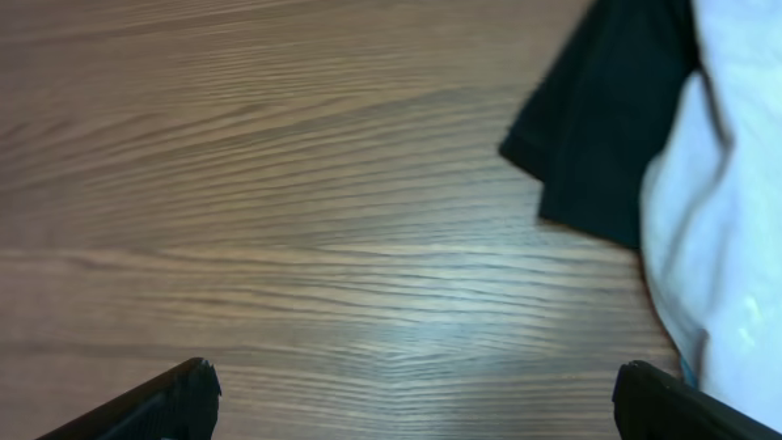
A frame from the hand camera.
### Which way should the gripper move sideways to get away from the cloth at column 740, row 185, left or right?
Left.

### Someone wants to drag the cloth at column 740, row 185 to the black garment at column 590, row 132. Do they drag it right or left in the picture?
Left.

